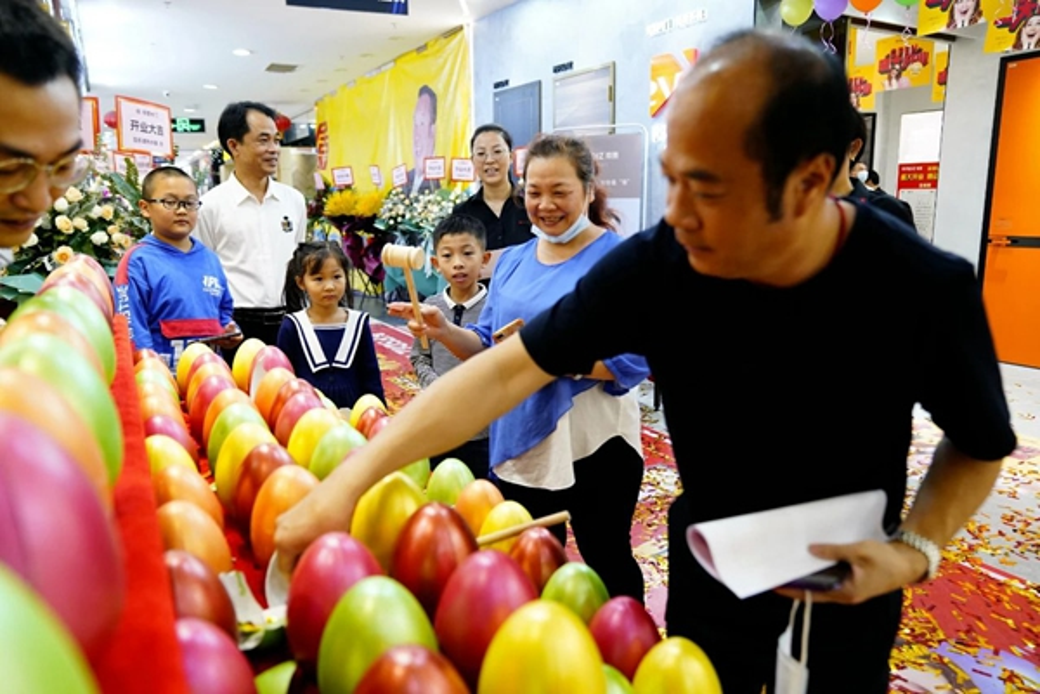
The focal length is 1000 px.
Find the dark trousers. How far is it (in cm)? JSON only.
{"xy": [597, 512], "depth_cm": 258.5}
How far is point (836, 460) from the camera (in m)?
1.475
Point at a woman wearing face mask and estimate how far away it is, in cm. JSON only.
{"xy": [576, 410], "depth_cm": 251.0}
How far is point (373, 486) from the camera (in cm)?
149.7
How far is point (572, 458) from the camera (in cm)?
251.2
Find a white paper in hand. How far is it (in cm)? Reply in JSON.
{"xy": [782, 540], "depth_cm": 127.2}
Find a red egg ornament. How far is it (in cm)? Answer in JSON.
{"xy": [323, 589], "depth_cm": 127.0}
